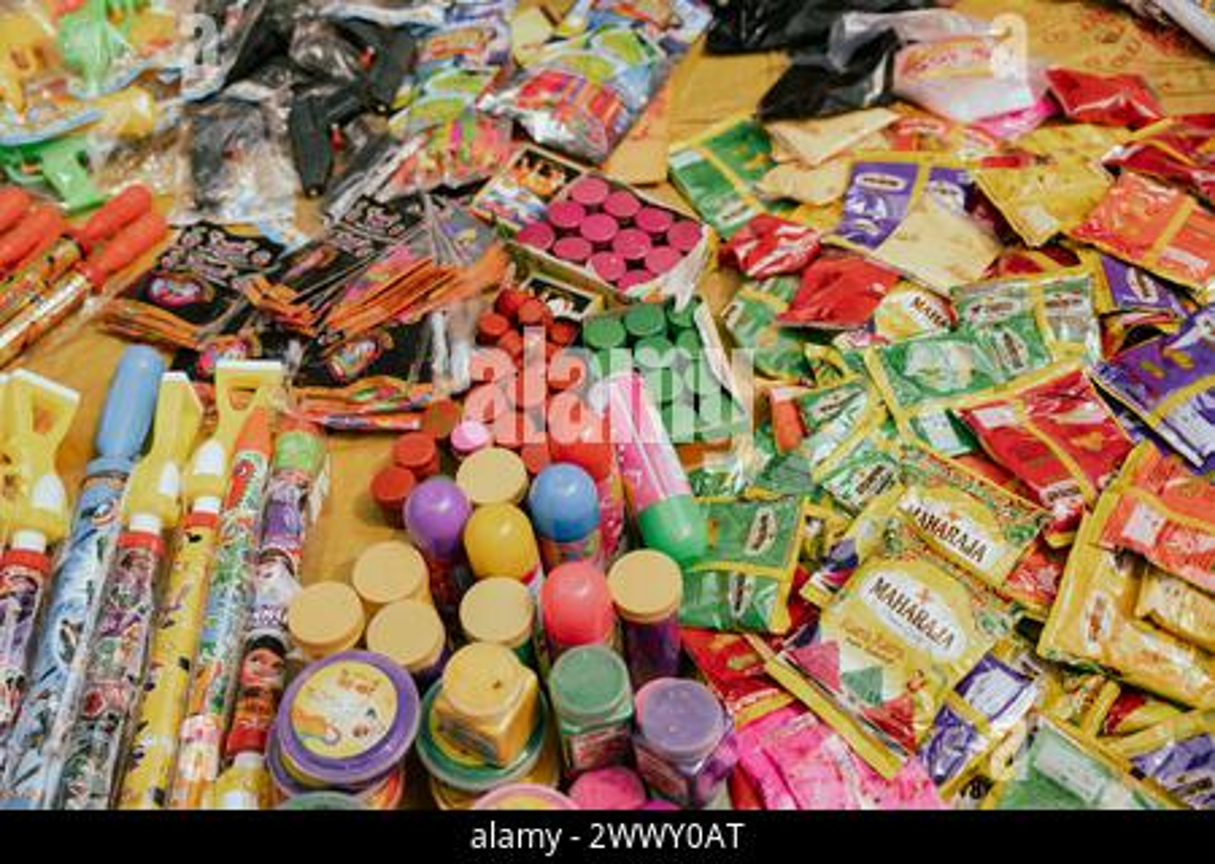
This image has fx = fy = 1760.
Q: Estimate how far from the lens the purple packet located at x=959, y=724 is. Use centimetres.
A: 102.2 cm
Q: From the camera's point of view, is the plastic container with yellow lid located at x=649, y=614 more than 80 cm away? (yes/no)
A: Yes
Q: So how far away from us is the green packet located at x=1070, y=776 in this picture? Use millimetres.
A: 1000 mm
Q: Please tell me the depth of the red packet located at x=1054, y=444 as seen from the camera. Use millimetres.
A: 1129 mm
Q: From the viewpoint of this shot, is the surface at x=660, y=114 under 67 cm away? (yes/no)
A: No
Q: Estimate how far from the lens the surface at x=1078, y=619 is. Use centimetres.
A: 104.8 cm
